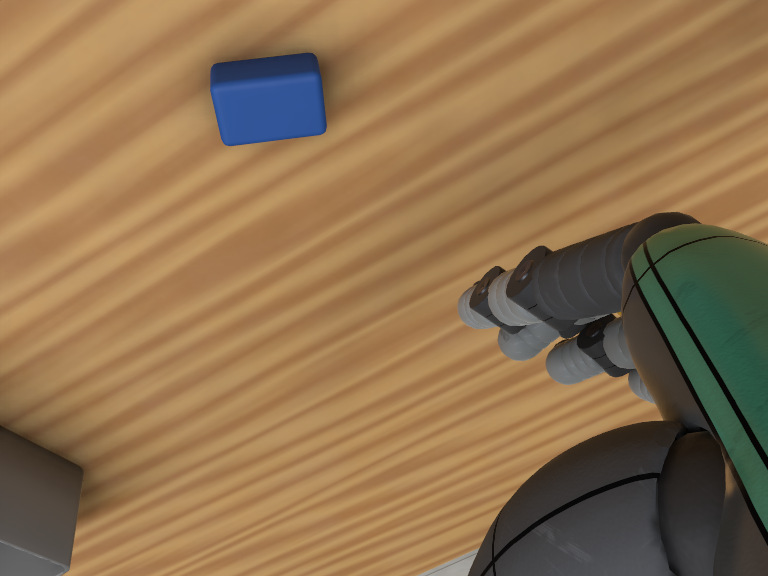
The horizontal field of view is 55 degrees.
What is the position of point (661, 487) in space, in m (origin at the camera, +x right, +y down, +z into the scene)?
(0.035, 0.025, 0.092)

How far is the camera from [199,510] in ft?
2.02

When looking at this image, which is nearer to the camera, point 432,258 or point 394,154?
point 394,154

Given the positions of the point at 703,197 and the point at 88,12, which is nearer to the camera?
the point at 88,12

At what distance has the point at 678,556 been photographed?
8.9cm

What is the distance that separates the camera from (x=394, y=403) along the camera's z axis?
1.832ft

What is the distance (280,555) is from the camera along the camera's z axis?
2.258ft

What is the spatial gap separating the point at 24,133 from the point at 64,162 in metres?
0.02

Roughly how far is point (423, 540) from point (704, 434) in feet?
2.16

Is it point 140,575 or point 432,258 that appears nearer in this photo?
point 432,258

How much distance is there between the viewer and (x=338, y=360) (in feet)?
1.69

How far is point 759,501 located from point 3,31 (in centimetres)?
35.3

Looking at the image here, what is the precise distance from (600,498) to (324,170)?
33.0 centimetres

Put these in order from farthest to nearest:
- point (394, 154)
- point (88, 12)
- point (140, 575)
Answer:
point (140, 575)
point (394, 154)
point (88, 12)

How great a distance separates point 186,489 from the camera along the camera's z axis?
590 mm

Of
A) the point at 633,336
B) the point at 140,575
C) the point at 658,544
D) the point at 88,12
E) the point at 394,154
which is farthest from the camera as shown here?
the point at 140,575

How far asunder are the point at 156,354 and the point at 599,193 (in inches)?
11.87

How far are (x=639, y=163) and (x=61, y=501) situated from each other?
0.45 meters

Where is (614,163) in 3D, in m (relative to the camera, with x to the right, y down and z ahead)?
(0.137, -0.074, 0.435)

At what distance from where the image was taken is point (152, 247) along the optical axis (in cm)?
42.1

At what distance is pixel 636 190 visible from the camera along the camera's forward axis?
0.45 meters

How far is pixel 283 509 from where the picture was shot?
635 mm

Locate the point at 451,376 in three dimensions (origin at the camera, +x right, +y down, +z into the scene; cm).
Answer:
(5.1, 6.6, 54.7)
